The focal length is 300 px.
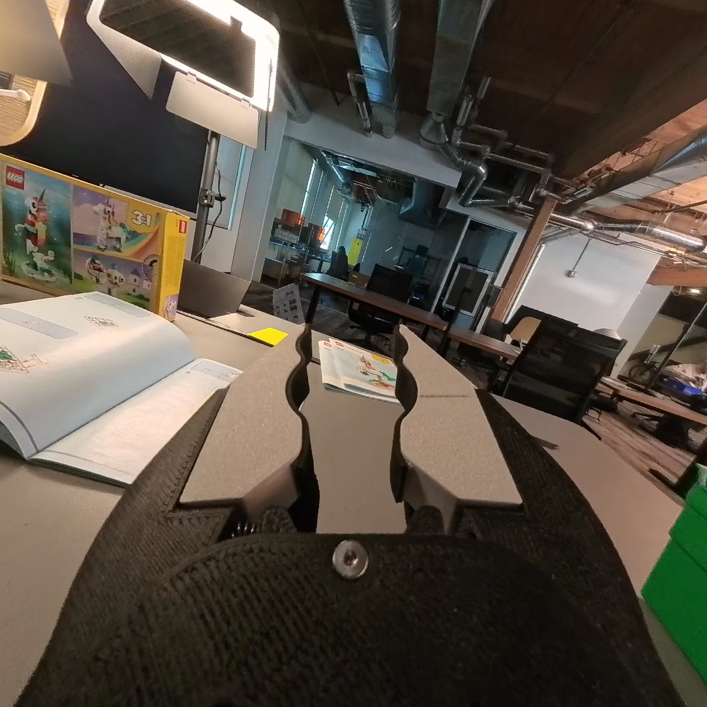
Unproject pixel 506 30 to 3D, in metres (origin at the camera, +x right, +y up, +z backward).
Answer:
(1.405, 2.963, -2.723)

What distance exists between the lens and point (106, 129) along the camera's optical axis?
2.636 ft

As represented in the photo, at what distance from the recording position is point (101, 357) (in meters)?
0.22

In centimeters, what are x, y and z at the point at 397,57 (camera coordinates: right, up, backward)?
(47.7, 318.0, -318.8)

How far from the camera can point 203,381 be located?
0.942ft

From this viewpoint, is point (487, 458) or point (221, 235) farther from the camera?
point (221, 235)

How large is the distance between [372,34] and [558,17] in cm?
154.1

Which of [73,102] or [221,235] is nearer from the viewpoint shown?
[73,102]

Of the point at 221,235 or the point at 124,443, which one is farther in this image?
the point at 221,235

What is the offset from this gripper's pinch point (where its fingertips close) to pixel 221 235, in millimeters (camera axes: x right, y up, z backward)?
(-2091, 1856, -4545)

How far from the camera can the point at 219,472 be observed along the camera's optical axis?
2.70 inches

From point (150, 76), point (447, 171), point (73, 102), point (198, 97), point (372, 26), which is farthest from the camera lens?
point (447, 171)

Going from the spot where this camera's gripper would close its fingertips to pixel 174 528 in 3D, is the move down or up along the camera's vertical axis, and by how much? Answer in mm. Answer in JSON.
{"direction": "down", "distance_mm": 48}

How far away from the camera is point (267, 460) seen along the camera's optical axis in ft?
0.23

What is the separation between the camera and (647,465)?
2.95m

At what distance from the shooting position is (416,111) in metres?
4.13

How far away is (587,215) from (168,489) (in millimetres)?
6520

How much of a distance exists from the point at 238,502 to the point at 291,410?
0.03 m

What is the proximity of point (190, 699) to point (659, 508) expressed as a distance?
0.51 metres

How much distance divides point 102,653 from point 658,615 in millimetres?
313

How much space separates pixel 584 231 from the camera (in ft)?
15.25

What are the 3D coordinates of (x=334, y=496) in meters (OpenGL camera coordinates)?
(-0.013, -0.101, -0.209)

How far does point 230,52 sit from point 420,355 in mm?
532

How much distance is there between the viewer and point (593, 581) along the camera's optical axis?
1.99 inches

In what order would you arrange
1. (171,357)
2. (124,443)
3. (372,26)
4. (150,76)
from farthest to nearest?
(372,26) → (150,76) → (171,357) → (124,443)

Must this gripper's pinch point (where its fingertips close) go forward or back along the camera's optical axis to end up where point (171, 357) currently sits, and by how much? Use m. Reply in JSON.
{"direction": "forward", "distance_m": 0.133}

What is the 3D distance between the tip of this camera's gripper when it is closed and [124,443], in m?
0.17
